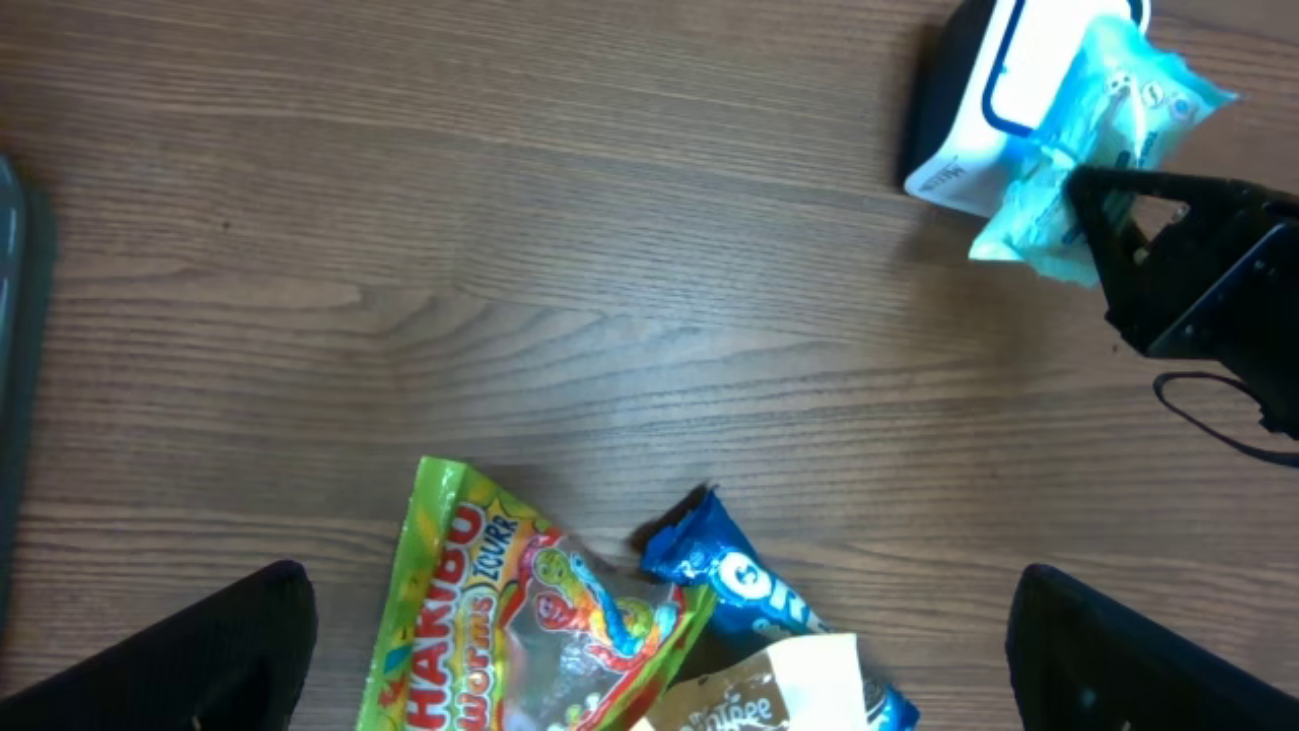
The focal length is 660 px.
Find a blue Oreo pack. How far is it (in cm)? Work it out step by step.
Position in the image: (701, 551)
Opposite edges: (675, 526), (771, 642)
Size in pixels = √((771 - 675)² + (642 - 526)²) = 151 px
Actual size ≈ 8.0 cm
Distance = focal length × actual size / size in pixels = 660 × 8.0 / 151 = 35.0 cm
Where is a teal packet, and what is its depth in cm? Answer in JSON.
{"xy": [1133, 100], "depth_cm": 30.5}
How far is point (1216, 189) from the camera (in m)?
0.265
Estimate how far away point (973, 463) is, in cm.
41.7
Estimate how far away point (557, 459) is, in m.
0.369
